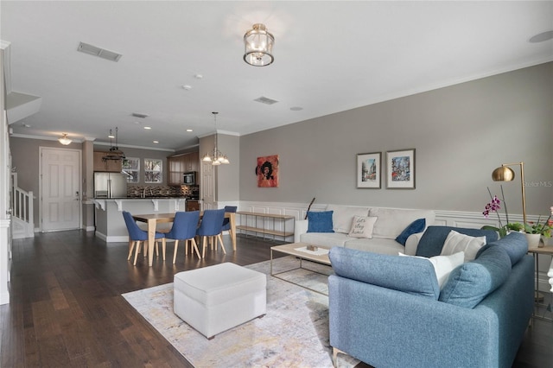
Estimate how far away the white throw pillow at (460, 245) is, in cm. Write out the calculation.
Endpoints: (446, 237), (485, 244)
Real size: about 34.3 cm
Apparent size = sqrt((485 - 446)^2 + (244 - 237)^2) = 40 px
Focal length: about 280 px
Distance = focal length * real size / apparent size = 280 * 34.3 / 40 = 240.1 cm
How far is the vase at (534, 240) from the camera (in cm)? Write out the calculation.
Endpoints: (533, 233), (533, 249)
Real size: about 16.5 cm
Apparent size = 249 - 233 = 16 px
Distance = focal length * real size / apparent size = 280 * 16.5 / 16 = 288.8 cm
